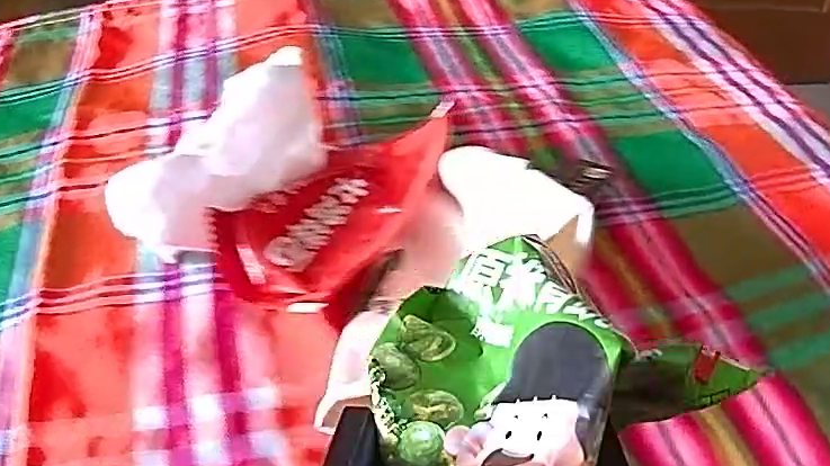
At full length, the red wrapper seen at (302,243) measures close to seven centimetres.
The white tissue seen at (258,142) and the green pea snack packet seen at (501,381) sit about sixteen centimetres from each other.
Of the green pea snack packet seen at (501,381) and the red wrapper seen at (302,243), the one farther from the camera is the red wrapper.
